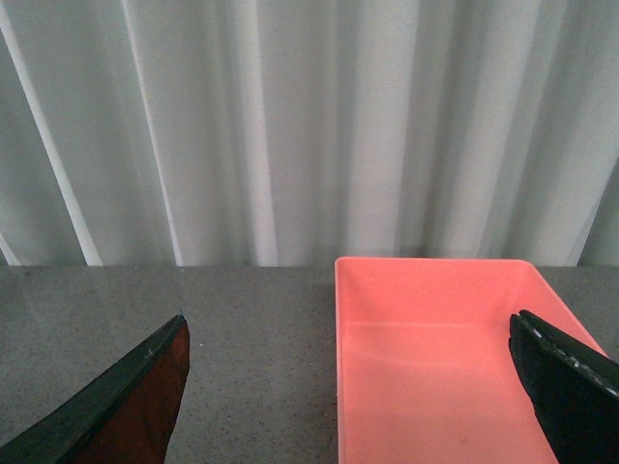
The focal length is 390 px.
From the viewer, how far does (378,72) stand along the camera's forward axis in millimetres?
509

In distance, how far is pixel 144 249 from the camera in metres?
0.714

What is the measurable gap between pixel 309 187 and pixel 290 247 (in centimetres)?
11.6

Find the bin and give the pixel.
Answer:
(426, 264)

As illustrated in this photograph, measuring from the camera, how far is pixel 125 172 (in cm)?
63.3

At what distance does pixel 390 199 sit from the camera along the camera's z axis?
23.82 inches

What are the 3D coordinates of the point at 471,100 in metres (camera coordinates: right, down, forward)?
(0.221, -0.188, 0.524)

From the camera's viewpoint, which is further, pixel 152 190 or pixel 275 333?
pixel 152 190

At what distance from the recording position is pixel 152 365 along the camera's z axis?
7.9 centimetres

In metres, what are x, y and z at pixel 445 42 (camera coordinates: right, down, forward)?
(0.179, -0.258, 0.505)

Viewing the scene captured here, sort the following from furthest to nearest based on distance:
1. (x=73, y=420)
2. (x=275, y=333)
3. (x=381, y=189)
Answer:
(x=381, y=189)
(x=275, y=333)
(x=73, y=420)

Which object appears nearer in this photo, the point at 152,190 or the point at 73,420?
the point at 73,420

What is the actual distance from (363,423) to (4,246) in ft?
2.197

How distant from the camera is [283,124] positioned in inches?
21.99

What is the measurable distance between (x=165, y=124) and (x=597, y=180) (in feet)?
2.072

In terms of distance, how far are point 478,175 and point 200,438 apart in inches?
19.58

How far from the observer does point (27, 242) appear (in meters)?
0.678

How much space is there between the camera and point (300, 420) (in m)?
0.412
